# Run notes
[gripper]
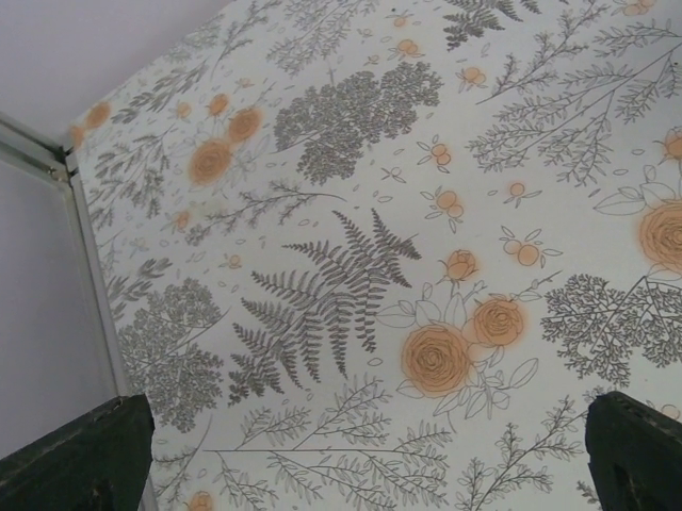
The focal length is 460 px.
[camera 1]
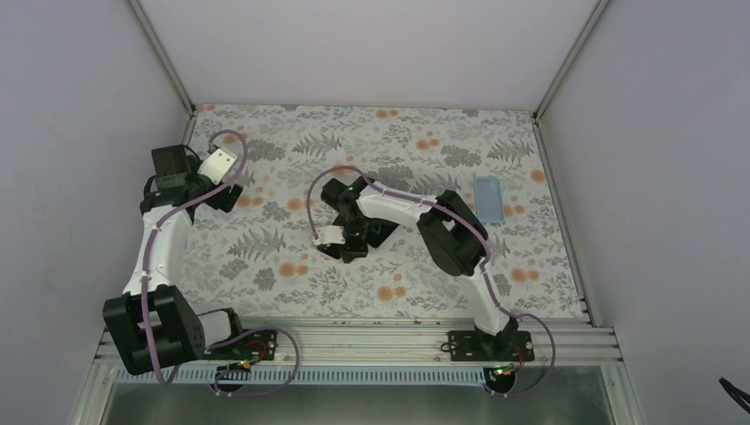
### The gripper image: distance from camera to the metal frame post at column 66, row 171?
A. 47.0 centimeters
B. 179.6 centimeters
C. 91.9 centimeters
A

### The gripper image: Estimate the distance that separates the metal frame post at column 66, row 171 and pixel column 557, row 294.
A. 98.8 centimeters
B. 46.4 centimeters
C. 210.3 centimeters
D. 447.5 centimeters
B

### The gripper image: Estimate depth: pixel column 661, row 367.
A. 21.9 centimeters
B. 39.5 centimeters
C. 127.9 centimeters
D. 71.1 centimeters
A

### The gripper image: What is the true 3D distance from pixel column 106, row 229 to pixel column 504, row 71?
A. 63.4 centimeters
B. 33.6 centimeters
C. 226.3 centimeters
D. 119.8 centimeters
B

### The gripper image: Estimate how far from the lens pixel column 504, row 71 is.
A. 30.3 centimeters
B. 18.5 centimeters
A

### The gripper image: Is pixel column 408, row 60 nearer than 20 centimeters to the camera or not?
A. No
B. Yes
A

